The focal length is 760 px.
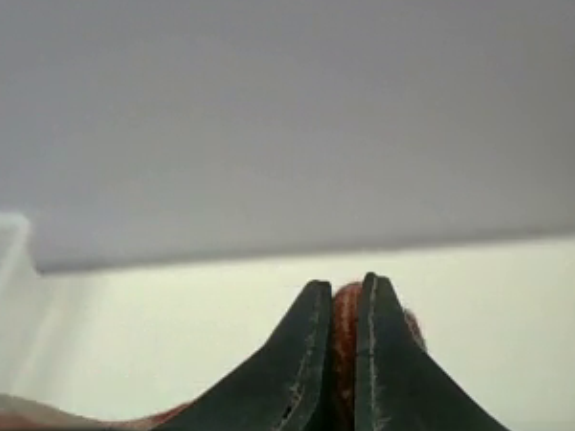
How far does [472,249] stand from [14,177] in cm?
46.8

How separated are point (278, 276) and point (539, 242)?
27.5cm

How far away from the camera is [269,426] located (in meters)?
0.079

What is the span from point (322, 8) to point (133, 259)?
0.414m

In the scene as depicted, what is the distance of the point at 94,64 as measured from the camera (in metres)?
0.661

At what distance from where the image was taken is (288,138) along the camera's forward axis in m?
0.676

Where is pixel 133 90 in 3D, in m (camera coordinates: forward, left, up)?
(0.674, 0.132, 0.108)

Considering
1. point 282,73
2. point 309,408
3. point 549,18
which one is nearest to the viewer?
point 309,408

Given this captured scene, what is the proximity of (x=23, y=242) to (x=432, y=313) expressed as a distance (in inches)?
17.05

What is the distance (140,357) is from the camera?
0.818 meters

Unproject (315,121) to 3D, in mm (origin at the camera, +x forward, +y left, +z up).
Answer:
(653, -25, 81)

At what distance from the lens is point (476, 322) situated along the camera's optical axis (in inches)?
27.21

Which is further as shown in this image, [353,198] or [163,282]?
[163,282]

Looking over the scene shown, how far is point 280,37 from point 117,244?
35.6cm

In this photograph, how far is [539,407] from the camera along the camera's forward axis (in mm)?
611

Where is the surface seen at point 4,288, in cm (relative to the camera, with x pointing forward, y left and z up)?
(79.9, 28.2, -7.3)

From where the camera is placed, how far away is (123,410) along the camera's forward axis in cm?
77.7

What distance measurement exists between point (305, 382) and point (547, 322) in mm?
620

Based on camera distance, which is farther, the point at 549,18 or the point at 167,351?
the point at 167,351

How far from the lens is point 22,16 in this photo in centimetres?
63.9

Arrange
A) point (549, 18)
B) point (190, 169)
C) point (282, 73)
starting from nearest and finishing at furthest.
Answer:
point (549, 18), point (282, 73), point (190, 169)

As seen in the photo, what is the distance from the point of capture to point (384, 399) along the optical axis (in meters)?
0.087
